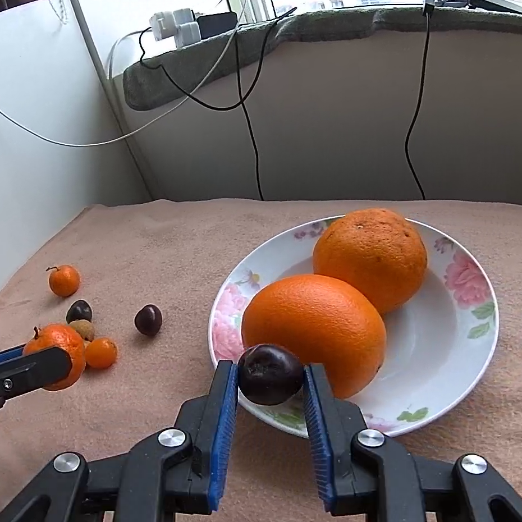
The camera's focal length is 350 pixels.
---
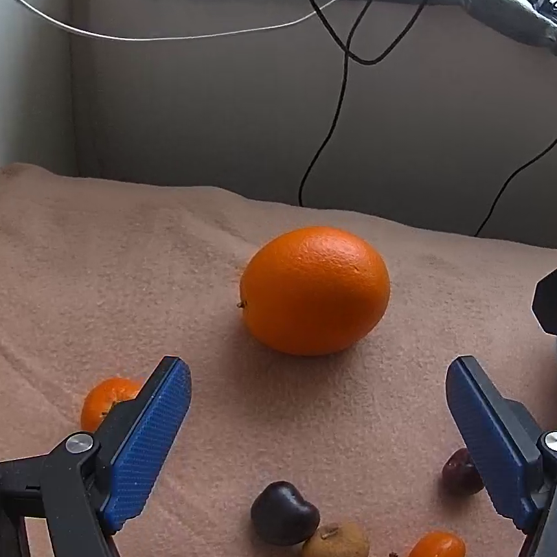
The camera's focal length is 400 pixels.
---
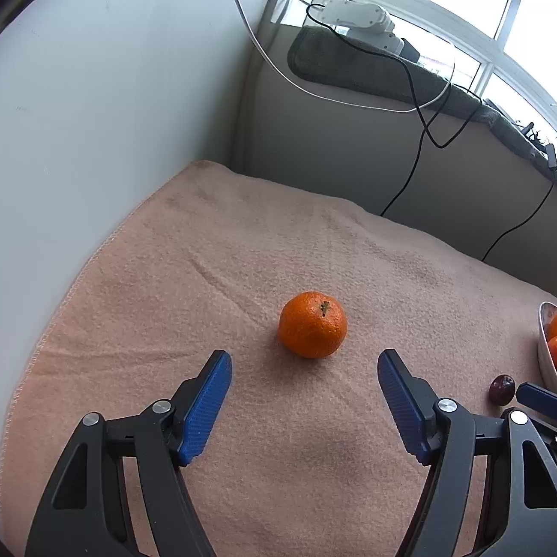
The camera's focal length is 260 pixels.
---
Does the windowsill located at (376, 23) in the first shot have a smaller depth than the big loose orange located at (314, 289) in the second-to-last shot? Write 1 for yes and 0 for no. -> 0
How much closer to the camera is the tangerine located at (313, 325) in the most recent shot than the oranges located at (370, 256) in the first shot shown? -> 58 millimetres
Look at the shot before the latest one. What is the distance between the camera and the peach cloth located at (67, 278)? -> ~191 millimetres
